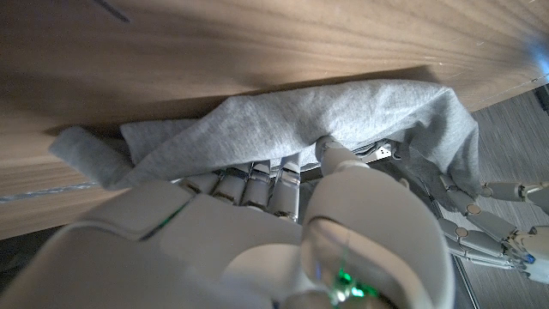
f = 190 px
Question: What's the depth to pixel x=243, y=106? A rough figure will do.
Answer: Approx. 4 inches

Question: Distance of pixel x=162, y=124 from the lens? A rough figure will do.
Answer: Approx. 4 inches

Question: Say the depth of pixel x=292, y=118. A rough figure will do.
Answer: Approx. 4 inches

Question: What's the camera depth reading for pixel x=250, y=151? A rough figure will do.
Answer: Approx. 4 inches

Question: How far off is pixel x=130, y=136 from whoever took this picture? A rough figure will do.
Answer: Approx. 3 inches

